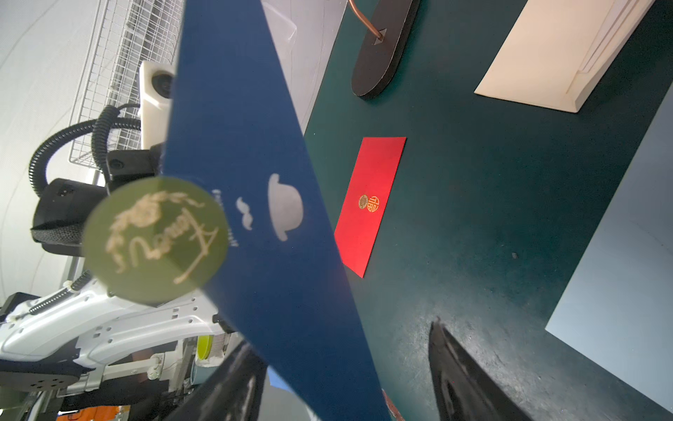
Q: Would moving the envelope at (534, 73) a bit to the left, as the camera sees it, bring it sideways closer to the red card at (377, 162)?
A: Yes
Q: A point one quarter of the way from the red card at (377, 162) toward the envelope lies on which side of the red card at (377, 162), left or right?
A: Right
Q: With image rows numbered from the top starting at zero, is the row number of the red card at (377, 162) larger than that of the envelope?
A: Yes
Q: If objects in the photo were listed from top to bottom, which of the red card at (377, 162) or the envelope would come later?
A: The red card
